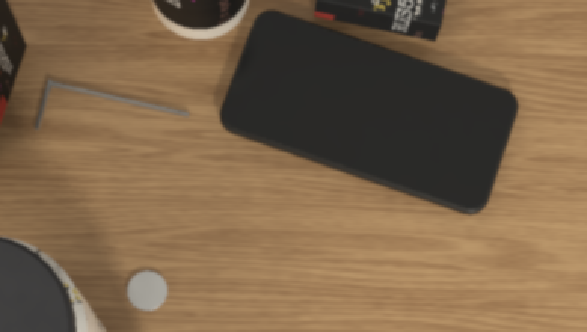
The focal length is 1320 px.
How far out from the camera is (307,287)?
2.327ft

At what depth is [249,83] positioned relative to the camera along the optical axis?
28.76 inches

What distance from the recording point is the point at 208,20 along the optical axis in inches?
28.31

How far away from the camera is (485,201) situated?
0.718 meters

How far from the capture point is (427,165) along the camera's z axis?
72.2cm

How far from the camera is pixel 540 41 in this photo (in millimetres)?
752
